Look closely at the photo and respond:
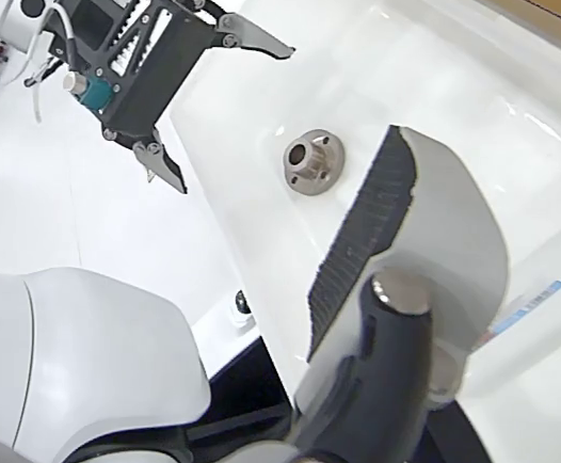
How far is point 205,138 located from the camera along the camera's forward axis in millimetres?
468

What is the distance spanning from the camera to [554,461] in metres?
0.305

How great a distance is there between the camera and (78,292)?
0.490 meters

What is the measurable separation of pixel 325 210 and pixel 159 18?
25.1 centimetres

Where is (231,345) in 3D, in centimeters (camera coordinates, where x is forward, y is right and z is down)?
(96.1, -9.6, 20.0)

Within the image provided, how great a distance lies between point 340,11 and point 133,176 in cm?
191.7

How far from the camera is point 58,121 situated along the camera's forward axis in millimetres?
3148

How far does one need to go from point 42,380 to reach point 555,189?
0.390 meters

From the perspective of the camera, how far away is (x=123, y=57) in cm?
22.6

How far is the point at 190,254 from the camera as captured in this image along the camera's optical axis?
1781 mm

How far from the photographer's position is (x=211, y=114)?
46.8 centimetres

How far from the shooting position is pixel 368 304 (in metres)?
0.085

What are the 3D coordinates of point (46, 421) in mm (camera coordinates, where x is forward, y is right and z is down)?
(408, -190, 157)

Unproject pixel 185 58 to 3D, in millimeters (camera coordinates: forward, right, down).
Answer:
(231, -45, -81)

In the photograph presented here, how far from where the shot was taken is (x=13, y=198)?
10.722 ft
